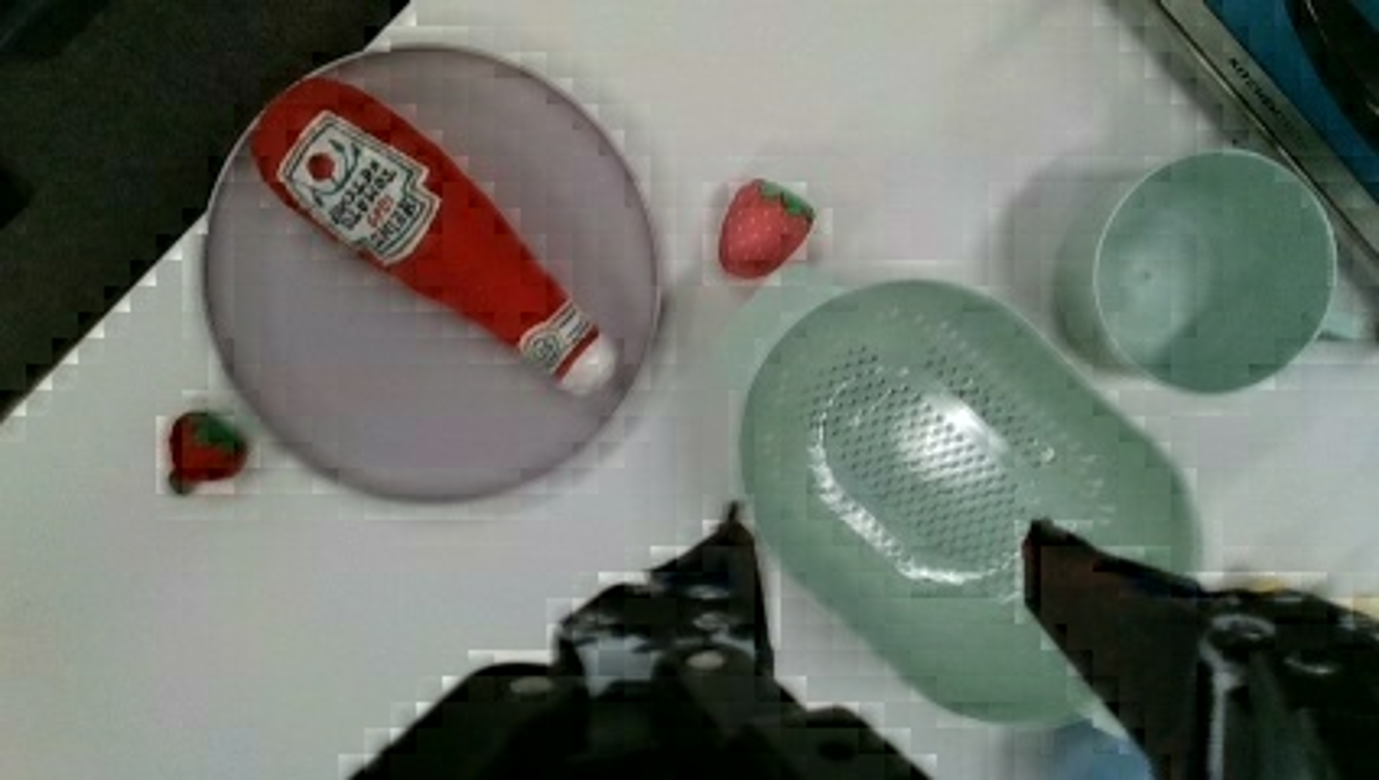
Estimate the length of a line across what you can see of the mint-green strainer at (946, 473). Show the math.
Actual size ≈ 17.9 cm
Endpoints: (828, 602), (1056, 353)
Apparent size = √((1056 − 828)² + (602 − 353)²) = 338 px
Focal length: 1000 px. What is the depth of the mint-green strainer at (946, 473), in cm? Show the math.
Depth = focal length × actual size ÷ apparent size = 1000 × 17.9 ÷ 338 = 53.0 cm
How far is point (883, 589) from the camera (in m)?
0.549
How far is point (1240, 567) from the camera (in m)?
0.588
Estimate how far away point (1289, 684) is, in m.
0.108
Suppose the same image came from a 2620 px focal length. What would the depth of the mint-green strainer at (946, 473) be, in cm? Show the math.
Depth = focal length × actual size ÷ apparent size = 2620 × 17.9 ÷ 338 = 138.8 cm
